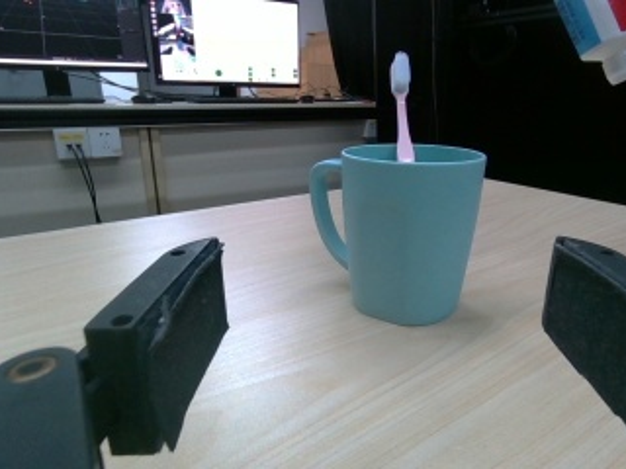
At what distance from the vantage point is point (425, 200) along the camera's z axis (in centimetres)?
22.2

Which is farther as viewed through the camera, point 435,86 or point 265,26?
point 265,26

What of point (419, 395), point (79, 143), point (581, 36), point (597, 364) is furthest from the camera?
point (79, 143)

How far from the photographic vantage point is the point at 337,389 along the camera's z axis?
20.3 cm

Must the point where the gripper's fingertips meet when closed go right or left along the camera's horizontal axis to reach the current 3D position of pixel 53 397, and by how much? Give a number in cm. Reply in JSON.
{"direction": "left", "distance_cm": 5.1}

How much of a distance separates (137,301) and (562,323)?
0.085m

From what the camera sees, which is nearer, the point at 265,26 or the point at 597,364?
the point at 597,364

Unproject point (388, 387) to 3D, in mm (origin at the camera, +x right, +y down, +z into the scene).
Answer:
(37, 74, 202)

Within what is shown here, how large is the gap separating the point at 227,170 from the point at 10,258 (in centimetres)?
120.8

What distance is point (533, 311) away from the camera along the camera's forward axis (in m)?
0.268

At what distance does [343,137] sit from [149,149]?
2.550 feet

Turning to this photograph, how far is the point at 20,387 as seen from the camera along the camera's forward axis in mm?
58

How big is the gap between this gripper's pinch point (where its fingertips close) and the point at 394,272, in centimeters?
13.6

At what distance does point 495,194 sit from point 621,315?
1.850 feet

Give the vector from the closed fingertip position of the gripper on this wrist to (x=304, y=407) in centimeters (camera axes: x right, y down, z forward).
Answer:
(-2.1, 7.1, 8.0)

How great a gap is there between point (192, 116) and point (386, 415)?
1186mm

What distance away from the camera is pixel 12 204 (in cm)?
120.4

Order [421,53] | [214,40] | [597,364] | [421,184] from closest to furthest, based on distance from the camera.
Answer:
[597,364] < [421,184] < [421,53] < [214,40]

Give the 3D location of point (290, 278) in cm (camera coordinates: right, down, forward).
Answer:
(-1.6, 3.4, 32.7)

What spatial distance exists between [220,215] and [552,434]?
394 millimetres

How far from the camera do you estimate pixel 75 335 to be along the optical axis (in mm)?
257

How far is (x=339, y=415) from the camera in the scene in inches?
7.36

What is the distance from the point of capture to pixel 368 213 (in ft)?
0.779

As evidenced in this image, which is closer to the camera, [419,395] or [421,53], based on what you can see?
[419,395]

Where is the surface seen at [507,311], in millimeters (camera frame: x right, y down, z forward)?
(128, 51, 269)

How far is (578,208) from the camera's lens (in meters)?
0.516

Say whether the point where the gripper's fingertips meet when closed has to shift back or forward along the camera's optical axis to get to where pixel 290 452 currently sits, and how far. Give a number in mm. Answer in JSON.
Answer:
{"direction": "forward", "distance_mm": 56}
